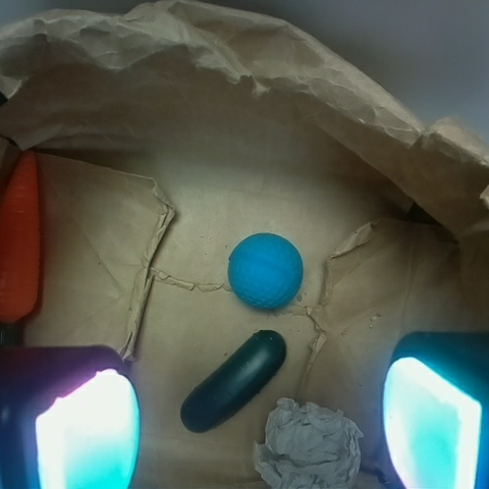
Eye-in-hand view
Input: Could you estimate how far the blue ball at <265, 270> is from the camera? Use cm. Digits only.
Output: 17.1
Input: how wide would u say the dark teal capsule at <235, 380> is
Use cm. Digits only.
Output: 2.5
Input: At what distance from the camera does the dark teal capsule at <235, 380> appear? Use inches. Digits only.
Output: 7.3
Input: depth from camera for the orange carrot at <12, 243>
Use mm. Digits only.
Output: 184
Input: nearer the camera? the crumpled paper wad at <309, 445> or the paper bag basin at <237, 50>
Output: paper bag basin
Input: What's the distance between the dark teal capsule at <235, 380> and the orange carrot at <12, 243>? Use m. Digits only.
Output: 0.148
